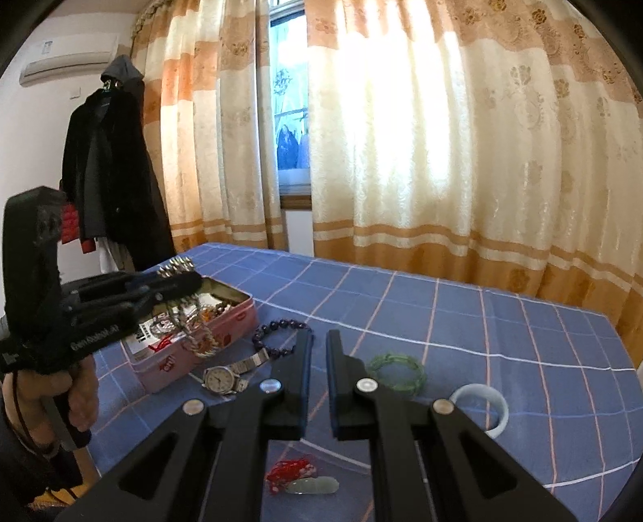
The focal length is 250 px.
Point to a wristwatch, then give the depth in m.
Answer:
[221,379], 0.243 m

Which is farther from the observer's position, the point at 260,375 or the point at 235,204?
the point at 235,204

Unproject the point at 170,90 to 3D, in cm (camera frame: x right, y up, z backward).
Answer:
(-80.7, 94.8, -93.1)

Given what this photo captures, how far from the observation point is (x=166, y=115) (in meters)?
0.970

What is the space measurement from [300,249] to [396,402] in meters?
1.054

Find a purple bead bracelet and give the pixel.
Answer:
[278,330]

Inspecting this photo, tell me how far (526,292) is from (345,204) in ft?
2.327

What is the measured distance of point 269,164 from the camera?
36.67 inches

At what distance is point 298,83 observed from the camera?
94.7cm

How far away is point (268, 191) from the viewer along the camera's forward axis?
0.971 metres

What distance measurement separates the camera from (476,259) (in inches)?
27.78

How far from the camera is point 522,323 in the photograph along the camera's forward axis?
0.305 meters

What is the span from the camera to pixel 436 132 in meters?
0.644

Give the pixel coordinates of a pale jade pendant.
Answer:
[302,481]

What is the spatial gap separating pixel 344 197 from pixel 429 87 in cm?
50.1

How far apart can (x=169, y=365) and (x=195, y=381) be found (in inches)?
1.48

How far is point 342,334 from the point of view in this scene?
1.098ft

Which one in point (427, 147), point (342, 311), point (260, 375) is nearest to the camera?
point (260, 375)

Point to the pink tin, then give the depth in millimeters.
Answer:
(237, 318), 323 millimeters

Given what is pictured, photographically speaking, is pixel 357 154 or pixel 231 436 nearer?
pixel 231 436

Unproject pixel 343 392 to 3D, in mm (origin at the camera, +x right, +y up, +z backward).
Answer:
(7, -41, -70)
